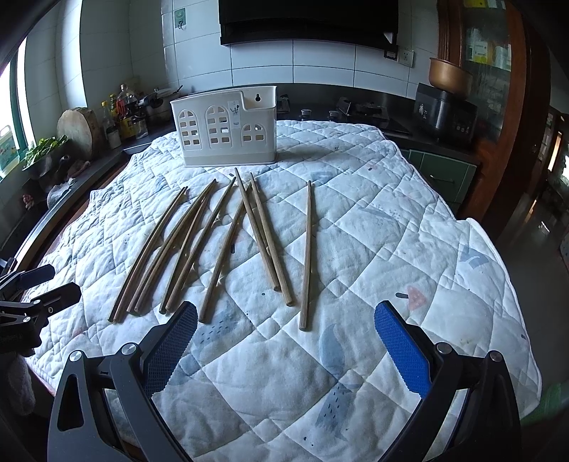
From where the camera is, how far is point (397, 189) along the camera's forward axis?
0.331 metres

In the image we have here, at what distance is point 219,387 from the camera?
0.134 meters

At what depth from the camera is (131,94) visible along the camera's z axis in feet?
2.156

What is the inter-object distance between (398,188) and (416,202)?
0.045 meters

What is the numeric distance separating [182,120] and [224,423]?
0.446 m

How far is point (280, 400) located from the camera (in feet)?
0.421

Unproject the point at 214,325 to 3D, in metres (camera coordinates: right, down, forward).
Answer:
(-0.059, 0.072, 0.172)

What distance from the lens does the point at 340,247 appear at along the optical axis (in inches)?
9.40

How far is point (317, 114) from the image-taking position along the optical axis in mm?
798

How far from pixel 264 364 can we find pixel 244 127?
355 mm

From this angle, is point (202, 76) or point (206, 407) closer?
point (206, 407)

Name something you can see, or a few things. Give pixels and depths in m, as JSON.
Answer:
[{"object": "chopsticks", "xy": [226, 245], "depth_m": 0.236}, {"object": "white utensil holder", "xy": [226, 128], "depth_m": 0.343}, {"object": "dark kitchen counter", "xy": [409, 132], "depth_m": 0.705}]

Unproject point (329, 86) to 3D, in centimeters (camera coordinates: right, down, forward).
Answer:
(24.4, -82.5, 93.4)

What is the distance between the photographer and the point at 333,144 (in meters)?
0.466

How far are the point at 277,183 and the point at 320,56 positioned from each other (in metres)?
1.028

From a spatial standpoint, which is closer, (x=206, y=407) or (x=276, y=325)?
(x=206, y=407)

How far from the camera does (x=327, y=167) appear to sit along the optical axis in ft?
1.243

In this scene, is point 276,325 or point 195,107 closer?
point 276,325
